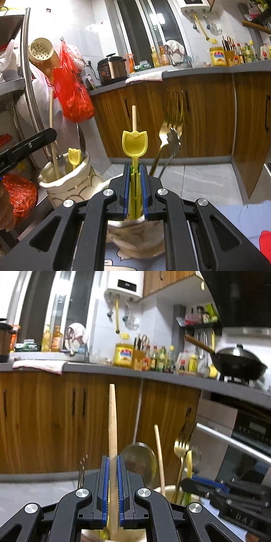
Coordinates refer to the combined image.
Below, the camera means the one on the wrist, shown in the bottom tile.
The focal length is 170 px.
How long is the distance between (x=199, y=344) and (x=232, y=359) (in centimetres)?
18.5

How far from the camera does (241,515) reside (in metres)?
0.092

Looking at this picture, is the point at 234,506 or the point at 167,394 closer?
the point at 234,506

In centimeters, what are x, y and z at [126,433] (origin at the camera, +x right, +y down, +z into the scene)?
(-5.9, 18.0, 111.5)

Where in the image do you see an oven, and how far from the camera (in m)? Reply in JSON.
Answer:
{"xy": [247, 446], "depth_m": 0.467}

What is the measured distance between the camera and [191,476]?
0.621 ft

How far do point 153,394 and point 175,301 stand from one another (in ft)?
3.373

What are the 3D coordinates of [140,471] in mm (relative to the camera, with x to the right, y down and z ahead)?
(5, 59, 144)

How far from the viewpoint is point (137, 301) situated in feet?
4.756

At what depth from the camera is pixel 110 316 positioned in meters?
1.402

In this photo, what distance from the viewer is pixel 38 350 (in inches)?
46.99

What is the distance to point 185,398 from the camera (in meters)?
0.751

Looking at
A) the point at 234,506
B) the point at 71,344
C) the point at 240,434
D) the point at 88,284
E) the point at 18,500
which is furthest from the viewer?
the point at 88,284

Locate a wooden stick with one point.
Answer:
(113, 417)

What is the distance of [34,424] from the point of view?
80.1 cm

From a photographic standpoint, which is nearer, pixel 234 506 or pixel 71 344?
pixel 234 506

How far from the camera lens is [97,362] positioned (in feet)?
4.305

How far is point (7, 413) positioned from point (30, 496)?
52.6cm

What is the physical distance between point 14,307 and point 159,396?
1538 millimetres
